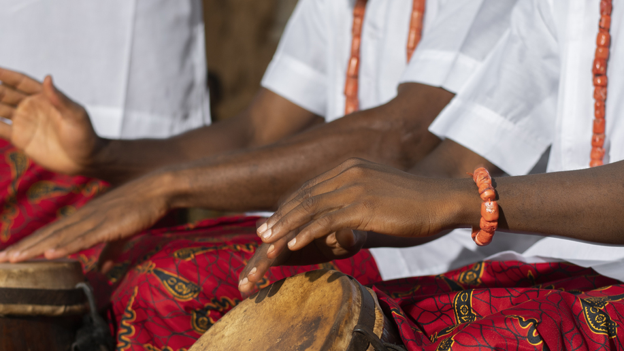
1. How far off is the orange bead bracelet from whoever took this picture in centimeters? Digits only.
80.0
